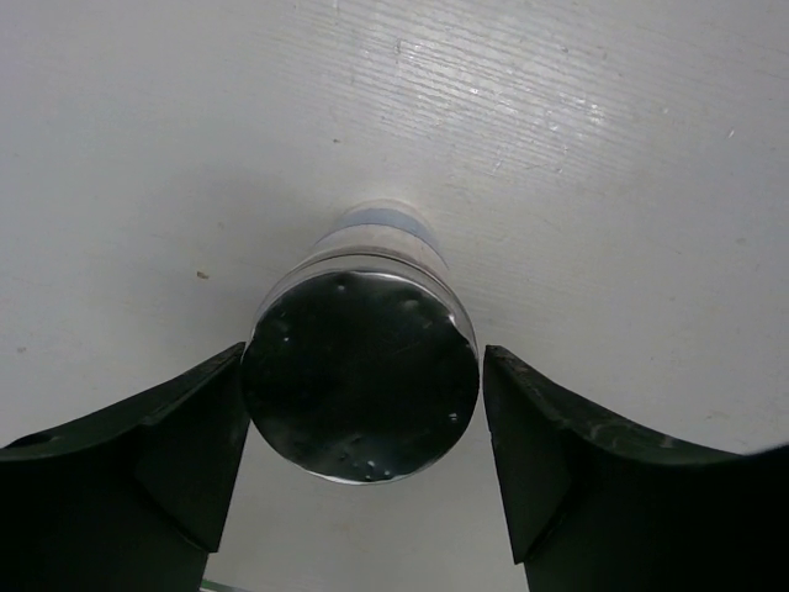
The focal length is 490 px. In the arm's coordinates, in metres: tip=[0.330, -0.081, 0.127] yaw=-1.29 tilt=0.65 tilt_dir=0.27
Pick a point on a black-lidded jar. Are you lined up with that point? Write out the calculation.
Black-lidded jar: pixel (360, 366)
Going straight down, the gripper lands at: (367, 355)
Gap right in the picture ≈ 0.000 m
Gap up in the picture ≈ 0.010 m (measured in the arm's xy plane; from this camera angle, the point appears below the landing spot)
Picture right, in the arm's axes = (cos(yaw), sin(yaw)) = (cos(-1.29), sin(-1.29)) = (0.277, -0.961)
Picture up, in the arm's axes = (-sin(yaw), cos(yaw)) = (0.961, 0.277)
Move = gap right × picture right + gap up × picture up = 0.000 × (0.277, -0.961) + 0.010 × (0.961, 0.277) = (0.010, 0.003) m
Goal = tip + move = (0.330, -0.081) + (0.010, 0.003) = (0.340, -0.078) m
Length of the move = √(0.010² + 0.003²) = 0.010 m
Lined up (within 0.02 m)? 0.010 < 0.02, so yes
